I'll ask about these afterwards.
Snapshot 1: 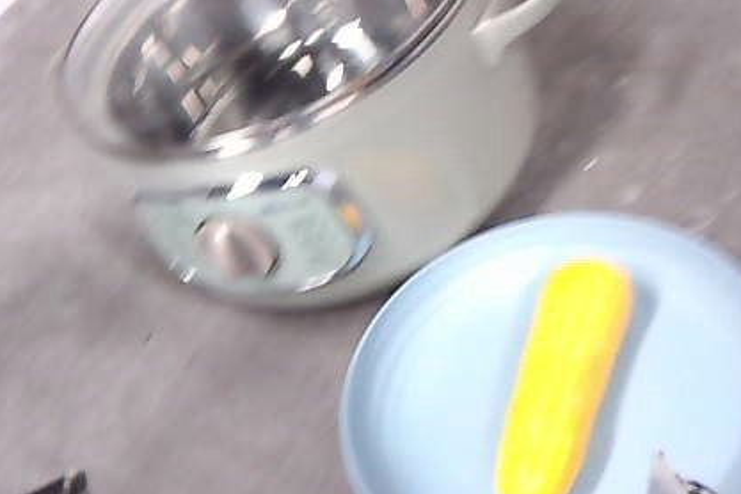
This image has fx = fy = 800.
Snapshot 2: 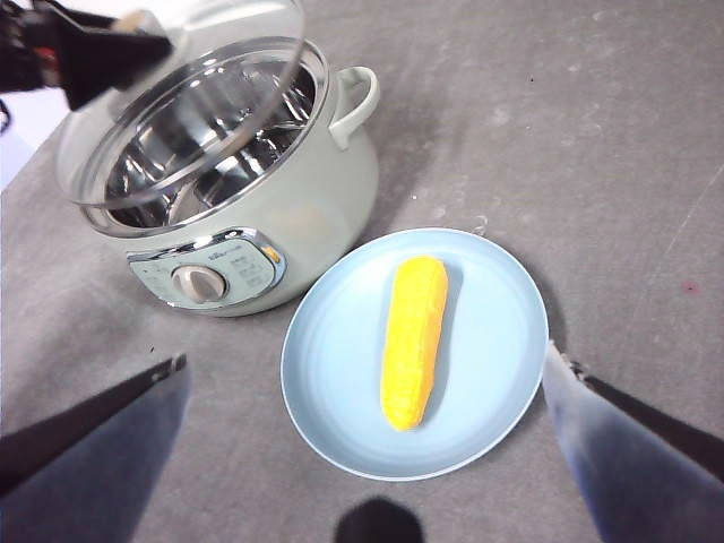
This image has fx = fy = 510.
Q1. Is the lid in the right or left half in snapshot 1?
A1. left

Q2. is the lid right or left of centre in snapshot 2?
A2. left

